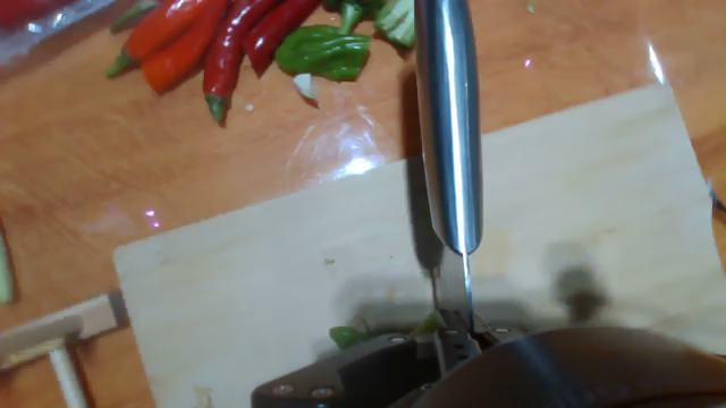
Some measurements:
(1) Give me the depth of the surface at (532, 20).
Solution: about 315 mm
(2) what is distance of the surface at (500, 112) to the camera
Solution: about 310 mm
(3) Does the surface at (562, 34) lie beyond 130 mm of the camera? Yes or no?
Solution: yes
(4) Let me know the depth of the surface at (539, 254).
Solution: about 284 mm
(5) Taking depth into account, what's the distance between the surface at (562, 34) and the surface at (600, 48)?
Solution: about 24 mm
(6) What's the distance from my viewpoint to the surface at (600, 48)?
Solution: about 310 mm
